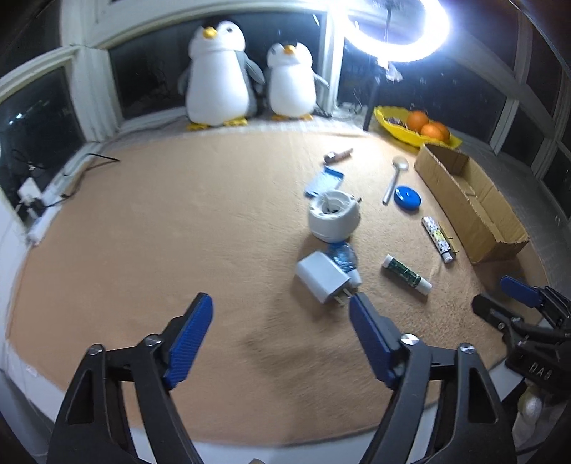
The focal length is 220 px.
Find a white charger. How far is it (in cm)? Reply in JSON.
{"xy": [323, 276], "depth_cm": 20.9}
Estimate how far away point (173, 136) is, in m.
0.456
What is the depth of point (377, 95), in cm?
43.4
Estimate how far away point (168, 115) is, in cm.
53.7
